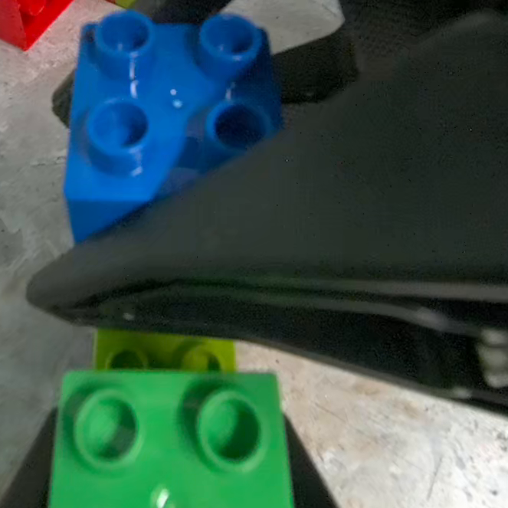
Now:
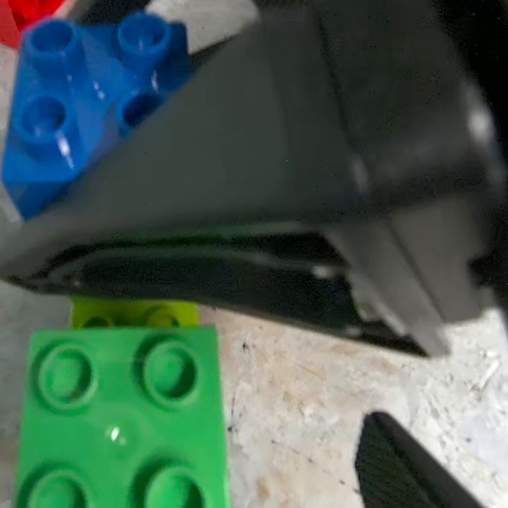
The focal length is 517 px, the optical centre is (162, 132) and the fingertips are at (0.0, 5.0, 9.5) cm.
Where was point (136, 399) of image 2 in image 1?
[188, 459]
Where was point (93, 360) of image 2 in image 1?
[137, 410]
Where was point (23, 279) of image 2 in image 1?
[62, 308]
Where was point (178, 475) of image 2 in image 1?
out of view
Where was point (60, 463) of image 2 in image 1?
out of view
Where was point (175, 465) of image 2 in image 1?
out of view
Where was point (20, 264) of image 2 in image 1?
[67, 293]
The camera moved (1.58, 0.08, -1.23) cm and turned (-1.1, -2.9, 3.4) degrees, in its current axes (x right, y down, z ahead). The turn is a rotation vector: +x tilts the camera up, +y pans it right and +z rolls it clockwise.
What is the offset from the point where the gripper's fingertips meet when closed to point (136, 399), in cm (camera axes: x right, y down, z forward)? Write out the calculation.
Same point in image 1: (188, 459)
Lens distortion: small
Corrected for the turn = (188, 459) rotated by (1.1, 2.9, -3.4) degrees = (233, 444)
Shift in x = 233 − 136 = 97 px
Pixels from centre = 233 − 162 = 71 px
Depth = (focal length × move right − pixels from centre × move ahead) / shift = (517 × 1.58 − 71 × (-1.23)) / 97 = (816.86 − (-87.33)) / 97 = 904.19 / 97 = 9.3 cm
Right of the camera ≈ -0.5 cm
Down from the camera ≈ 4.5 cm
From the fingertips = (right, down, depth) − fingertips = (-0.5, 4.5, 9.3) − (0.0, 5.0, 9.5) = (-0.5, -0.5, -0.2) cm
Would closing now pinch that exact spot? yes
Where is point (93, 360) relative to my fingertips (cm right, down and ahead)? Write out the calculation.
Same point in image 1: (137, 410)
Lens distortion: small
Corrected for the turn = (137, 410) rotated by (1.1, 2.9, -3.4) degrees = (179, 397)
Shift in x = 179 − 93 = 86 px
Pixels from centre = 179 − 162 = 17 px
Depth = (focal length × move right − pixels from centre × move ahead) / shift = (517 × 1.58 − 17 × (-1.23)) / 86 = (816.86 − (-20.91)) / 86 = 837.77 / 86 = 9.7 cm
Right of the camera ≈ -1.3 cm
Down from the camera ≈ 4.0 cm
From the fingertips = (right, down, depth) − fingertips = (-1.3, 4.0, 9.7) − (0.0, 5.0, 9.5) = (-1.3, -1.0, 0.2) cm
Would closing now pinch that exact spot? maybe
